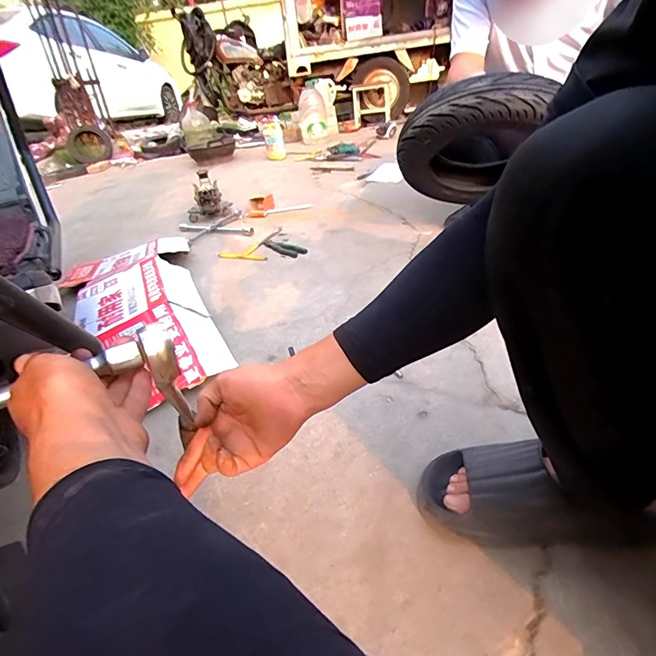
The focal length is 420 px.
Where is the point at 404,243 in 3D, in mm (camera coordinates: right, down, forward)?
(246, -273, 1364)

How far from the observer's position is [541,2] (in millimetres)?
1039

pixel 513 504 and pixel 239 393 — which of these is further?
pixel 513 504

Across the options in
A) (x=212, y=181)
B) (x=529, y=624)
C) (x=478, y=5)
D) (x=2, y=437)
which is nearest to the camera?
(x=2, y=437)

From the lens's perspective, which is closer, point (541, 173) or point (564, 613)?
point (541, 173)

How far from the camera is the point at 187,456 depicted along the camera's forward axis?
1.387 ft

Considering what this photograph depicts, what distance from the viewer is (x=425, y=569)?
485 mm

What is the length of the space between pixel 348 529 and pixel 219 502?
0.191 m

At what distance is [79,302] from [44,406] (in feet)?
2.754

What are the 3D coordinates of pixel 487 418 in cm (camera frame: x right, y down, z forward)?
(25.1, 14.2, 66.9)

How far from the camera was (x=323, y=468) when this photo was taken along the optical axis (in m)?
0.627

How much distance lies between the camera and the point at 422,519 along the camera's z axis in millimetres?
533

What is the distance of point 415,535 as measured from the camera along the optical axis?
0.519m

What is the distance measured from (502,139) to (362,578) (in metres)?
1.051

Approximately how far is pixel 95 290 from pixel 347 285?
611mm

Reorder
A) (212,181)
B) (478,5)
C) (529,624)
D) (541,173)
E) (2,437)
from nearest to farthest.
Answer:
1. (541,173)
2. (2,437)
3. (529,624)
4. (478,5)
5. (212,181)

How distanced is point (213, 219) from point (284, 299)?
0.743m

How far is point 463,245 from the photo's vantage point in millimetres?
381

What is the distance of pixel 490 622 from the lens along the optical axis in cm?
43.6

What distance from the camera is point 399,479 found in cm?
59.1

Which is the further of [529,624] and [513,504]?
[513,504]

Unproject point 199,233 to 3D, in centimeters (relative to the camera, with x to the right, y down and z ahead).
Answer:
(-47.6, -35.1, 156.1)

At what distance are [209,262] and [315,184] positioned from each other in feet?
3.405
